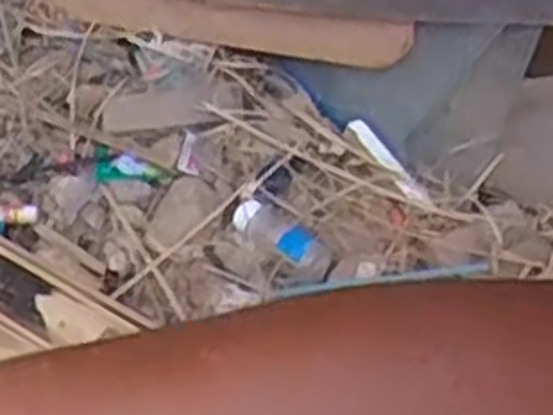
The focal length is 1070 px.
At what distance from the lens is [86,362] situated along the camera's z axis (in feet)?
1.111

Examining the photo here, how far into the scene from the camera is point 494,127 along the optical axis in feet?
3.312

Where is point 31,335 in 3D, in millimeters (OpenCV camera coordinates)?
(-218, 114, 944)

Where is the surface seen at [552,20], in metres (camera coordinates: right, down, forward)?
(0.237, -0.162, 0.943)

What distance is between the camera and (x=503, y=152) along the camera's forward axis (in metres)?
0.997

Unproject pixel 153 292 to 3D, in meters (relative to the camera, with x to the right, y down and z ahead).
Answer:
(-0.115, 0.079, 0.991)

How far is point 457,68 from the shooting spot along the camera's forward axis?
1006 millimetres

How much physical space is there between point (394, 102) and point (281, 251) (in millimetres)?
188

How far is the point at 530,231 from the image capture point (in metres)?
1.021

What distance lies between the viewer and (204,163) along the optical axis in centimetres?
104.3

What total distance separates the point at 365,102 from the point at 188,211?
0.666 feet

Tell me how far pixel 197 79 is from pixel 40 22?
22.3cm

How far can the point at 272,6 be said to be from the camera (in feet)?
3.349

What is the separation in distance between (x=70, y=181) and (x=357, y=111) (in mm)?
292

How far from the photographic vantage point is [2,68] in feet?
3.711

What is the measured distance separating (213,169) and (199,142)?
3.0cm

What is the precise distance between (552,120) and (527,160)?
0.042m

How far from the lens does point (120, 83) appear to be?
1.097 m
